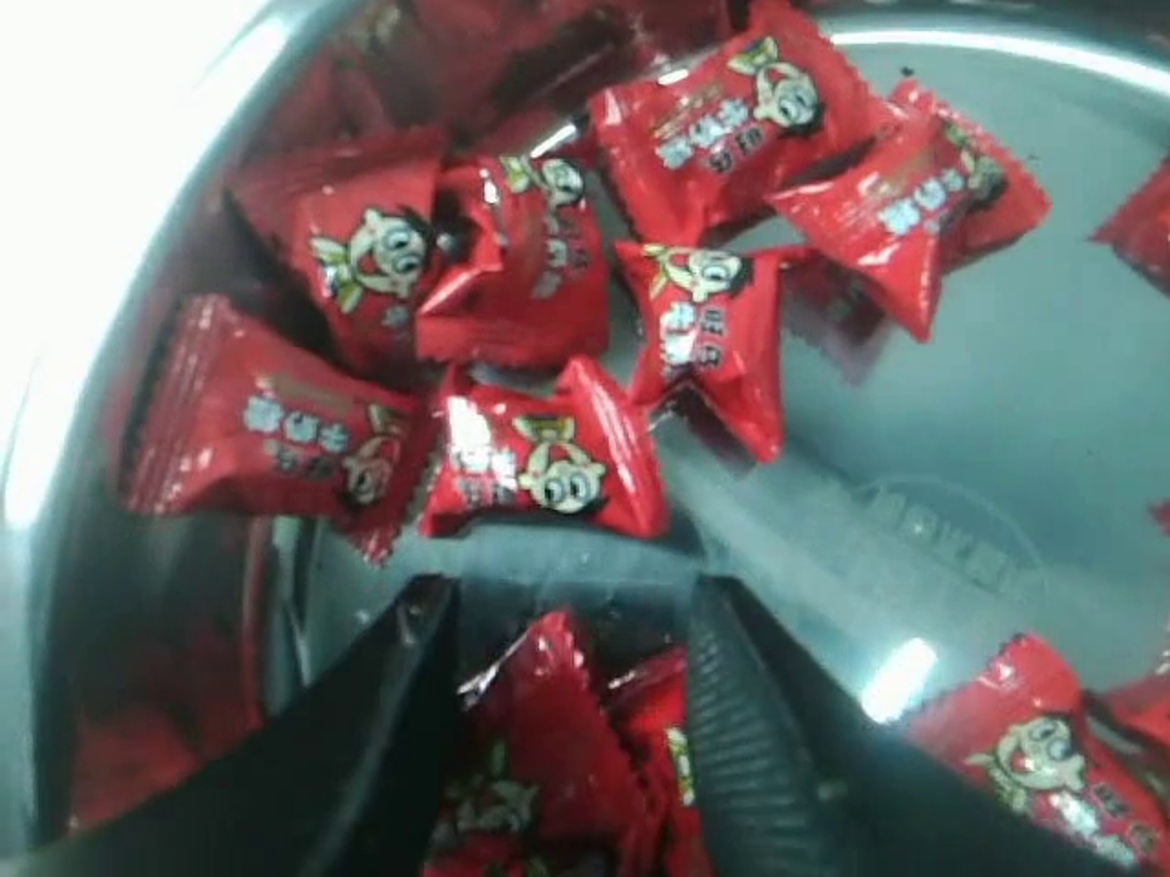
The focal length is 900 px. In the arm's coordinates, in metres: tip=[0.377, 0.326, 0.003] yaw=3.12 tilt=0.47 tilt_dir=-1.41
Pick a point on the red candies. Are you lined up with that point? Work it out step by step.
Red candies: at (549, 731)
Where the gripper would land: (578, 641)
Error right in the picture ≈ -0.003 m
Error up in the picture ≈ -0.010 m
Picture right, in the arm's axes = (cos(yaw), sin(yaw)) = (cos(3.12), sin(3.12)) = (-1.000, 0.022)
Picture up, in the arm's axes = (-sin(yaw), cos(yaw)) = (-0.022, -1.000)
Move = error right × picture right + error up × picture up = -0.003 × (-1.000, 0.022) + (-0.010) × (-0.022, -1.000) = (0.003, 0.010) m
Goal = tip + move = (0.377, 0.326) + (0.003, 0.010) = (0.380, 0.336) m
Length of the move = √(0.003² + 0.010²) = 0.010 m
Lined up (within 0.02 m)? 0.010 < 0.02, so yes
